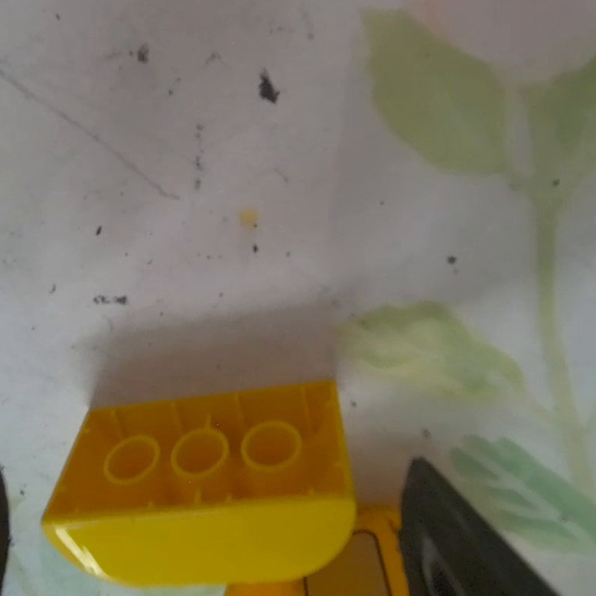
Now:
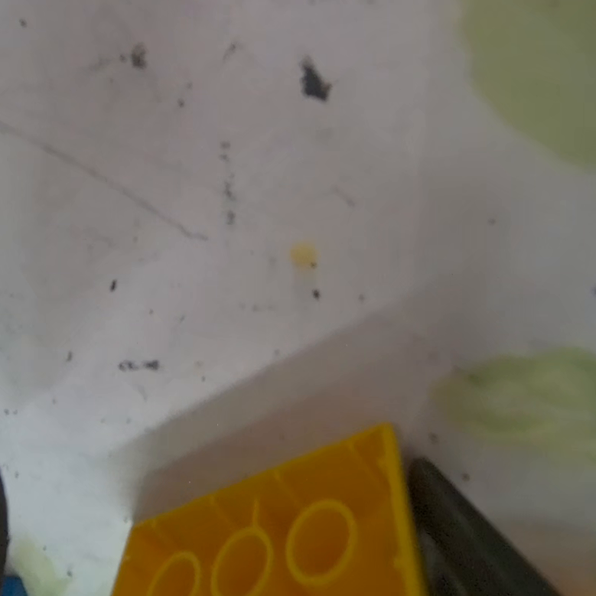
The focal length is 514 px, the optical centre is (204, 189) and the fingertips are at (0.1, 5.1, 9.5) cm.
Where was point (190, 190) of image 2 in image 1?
[169, 159]
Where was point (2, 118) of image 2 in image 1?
[29, 87]
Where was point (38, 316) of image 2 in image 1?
[32, 252]
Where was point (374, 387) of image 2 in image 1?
[292, 327]
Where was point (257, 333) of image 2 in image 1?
[207, 278]
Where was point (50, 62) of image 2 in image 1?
[74, 49]
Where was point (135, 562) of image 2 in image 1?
[92, 437]
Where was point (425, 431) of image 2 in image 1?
[327, 363]
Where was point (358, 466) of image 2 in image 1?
[306, 403]
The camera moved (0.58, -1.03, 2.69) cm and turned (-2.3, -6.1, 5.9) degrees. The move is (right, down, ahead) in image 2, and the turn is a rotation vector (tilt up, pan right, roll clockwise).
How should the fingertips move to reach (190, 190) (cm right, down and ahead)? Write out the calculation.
In image 1: (169, 159)
Lens distortion: small
Without the rotation = (169, 159) rotated by (2.3, 6.1, -5.9) degrees = (220, 139)
Parallax in y = 139 − 190 = -51 px
Pixels from centre = 139 − 189 = -50 px
Depth = (focal length × move down − pixels from centre × move ahead) / parallax = (514 × (-1.03) − (-50) × 2.69) / (-51) = (-529.42 − (-134.5)) / (-51) = -394.92 / (-51) = 7.7 cm
Right of the camera = (x − centre x) × depth / focal length = (190 − 204) × 7.7 / 514 = -0.2 cm
Down from the camera = (y − centre y) × depth / focal length = (190 − 189) × 7.7 / 514 = 0.0 cm
Offset = (right, down, depth) − fingertips = (-0.2, 0.0, 7.7) − (0.1, 5.1, 9.5) = (-0.3, -5.1, -1.8) cm
Would the fingertips close on that exact spot? no
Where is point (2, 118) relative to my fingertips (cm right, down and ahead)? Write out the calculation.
In image 1: (29, 87)
Lens distortion: small
Without the rotation = (29, 87) rotated by (2.3, 6.1, -5.9) degrees = (77, 84)
Parallax in x = 77 − 2 = 75 px
Pixels from centre = 77 − 204 = -127 px
Depth = (focal length × move right − pixels from centre × move ahead) / parallax = (514 × 0.58 − (-127) × 2.69) / 75 = (298.12 − (-341.63)) / 75 = 639.75 / 75 = 8.5 cm
Right of the camera = (x − centre x) × depth / focal length = (2 − 204) × 8.5 / 514 = -3.3 cm
Down from the camera = (y − centre y) × depth / focal length = (118 − 189) × 8.5 / 514 = -1.2 cm
Offset = (right, down, depth) − fingertips = (-3.3, -1.2, 8.5) − (0.1, 5.1, 9.5) = (-3.4, -6.3, -1.0) cm
Would the fingertips close on that exact spot? no
